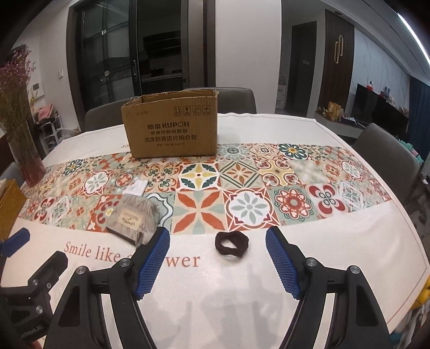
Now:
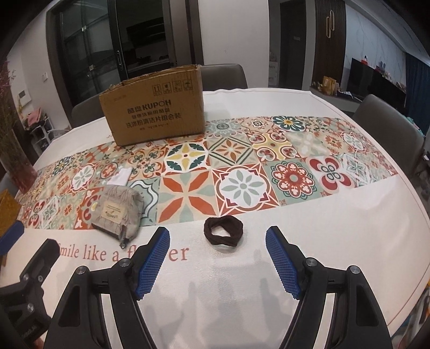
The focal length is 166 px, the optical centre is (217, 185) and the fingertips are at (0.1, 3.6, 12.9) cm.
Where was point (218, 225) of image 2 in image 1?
[227, 238]
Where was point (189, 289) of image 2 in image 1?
[197, 294]
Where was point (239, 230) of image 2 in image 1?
[245, 244]
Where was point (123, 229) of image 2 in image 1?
[140, 235]
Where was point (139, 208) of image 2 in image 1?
[155, 218]
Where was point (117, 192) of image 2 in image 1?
[135, 202]
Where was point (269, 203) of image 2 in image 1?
[271, 223]
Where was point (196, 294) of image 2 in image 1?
[204, 298]
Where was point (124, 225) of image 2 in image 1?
[141, 232]
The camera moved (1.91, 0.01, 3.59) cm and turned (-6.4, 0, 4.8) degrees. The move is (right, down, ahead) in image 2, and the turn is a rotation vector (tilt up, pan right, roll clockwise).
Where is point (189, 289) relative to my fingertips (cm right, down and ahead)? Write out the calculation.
Same point in image 1: (197, 294)
Lens distortion: noticeable, but triangulation still works here
Without the rotation = (197, 294) rotated by (6.4, 0, -4.8) degrees = (206, 270)
Shift in y = 270 - 289 = -19 px
Pixels from centre = 270 - 185 = 85 px
Depth = (focal length * move down - pixels from centre * move ahead) / shift = (166 * 0.01 - 85 * 3.59) / (-19) = (1.66 - 305.15) / (-19) = -303.49 / (-19) = 16.0 cm
Right of the camera ~ -3.2 cm
Down from the camera ~ 12.0 cm
Offset = (right, down, depth) - fingertips = (-3.2, 12.0, 16.0) - (0.1, 3.6, 12.9) = (-3.3, 8.4, 3.1) cm
Is that point where the fingertips would close? no
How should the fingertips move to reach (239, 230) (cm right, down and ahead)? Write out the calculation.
Same point in image 1: (245, 244)
Lens distortion: small
Without the rotation = (245, 244) rotated by (6.4, 0, -4.8) degrees = (248, 221)
Shift in x = 248 - 239 = 9 px, too small to triangulate
Depth by eye ~ 19.4 cm
Right of the camera ~ 2.7 cm
Down from the camera ~ 5.5 cm
Offset = (right, down, depth) - fingertips = (2.7, 5.5, 19.4) - (0.1, 3.6, 12.9) = (2.6, 1.9, 6.5) cm
Is that point where the fingertips would close? no
